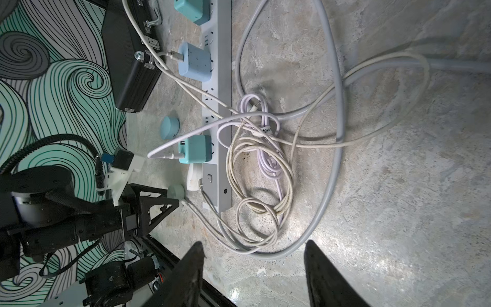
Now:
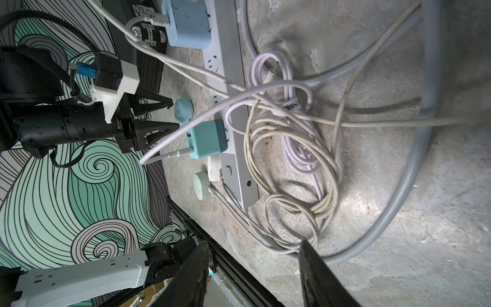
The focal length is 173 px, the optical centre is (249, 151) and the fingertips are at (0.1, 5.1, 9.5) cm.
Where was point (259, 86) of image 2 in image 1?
[246, 113]
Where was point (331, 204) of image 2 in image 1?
[288, 202]
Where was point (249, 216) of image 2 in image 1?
[222, 220]
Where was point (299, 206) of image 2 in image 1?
[266, 205]
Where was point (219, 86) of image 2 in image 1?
[215, 109]
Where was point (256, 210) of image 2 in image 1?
[228, 217]
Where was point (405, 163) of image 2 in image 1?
[331, 171]
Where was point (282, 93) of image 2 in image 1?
[260, 121]
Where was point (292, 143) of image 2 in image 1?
[264, 155]
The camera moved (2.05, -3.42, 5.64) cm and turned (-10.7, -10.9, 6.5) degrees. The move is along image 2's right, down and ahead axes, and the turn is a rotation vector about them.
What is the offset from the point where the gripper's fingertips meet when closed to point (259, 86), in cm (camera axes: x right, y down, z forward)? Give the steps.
In image 1: (246, 113)
Lens distortion: small, but non-square pixels can throw off triangulation
Depth ≈ 13.8 cm
Right of the camera ≈ 0.8 cm
Down from the camera ≈ -4.9 cm
Offset = (right, down, depth) − fingertips = (0.8, -4.9, 13.8) − (0.1, 5.1, 9.5) = (0.7, -10.0, 4.3) cm
Would closing now pinch that exact spot? no
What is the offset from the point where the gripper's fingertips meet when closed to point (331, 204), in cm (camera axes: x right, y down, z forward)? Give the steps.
In image 1: (288, 202)
Lens distortion: small
Without the rotation = (288, 202) rotated by (10.7, 10.9, -6.5) degrees = (327, 164)
Shift in y = 164 − 204 = -40 px
Pixels from centre = 164 − 151 = 13 px
Depth = (focal length × move down − pixels from centre × move ahead) / shift = (173 × (-3.42) − 13 × 5.64) / (-40) = (-591.66 − 73.32) / (-40) = -664.98 / (-40) = 16.6 cm
Right of the camera ≈ 7.9 cm
Down from the camera ≈ 4.7 cm
Offset = (right, down, depth) − fingertips = (7.9, 4.7, 16.6) − (0.1, 5.1, 9.5) = (7.8, -0.4, 7.1) cm
Would closing now pinch that exact spot? no
